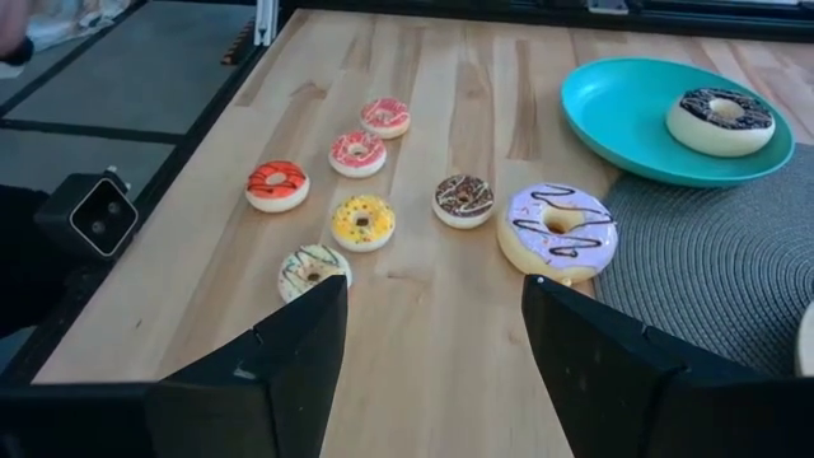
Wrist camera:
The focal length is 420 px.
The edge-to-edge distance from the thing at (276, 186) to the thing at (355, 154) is 29 millimetres.
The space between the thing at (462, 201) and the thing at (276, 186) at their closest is 99 millimetres.
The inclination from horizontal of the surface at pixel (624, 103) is 2 degrees.
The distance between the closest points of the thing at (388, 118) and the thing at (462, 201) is 82 millimetres.
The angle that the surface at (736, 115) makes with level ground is 2 degrees.
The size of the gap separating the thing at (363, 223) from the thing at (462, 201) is 31 millimetres.
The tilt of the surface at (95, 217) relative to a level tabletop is 77 degrees.
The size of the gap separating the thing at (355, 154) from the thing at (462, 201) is 59 millimetres.
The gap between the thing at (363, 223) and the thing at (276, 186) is 34 millimetres.
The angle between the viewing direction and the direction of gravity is 40 degrees.
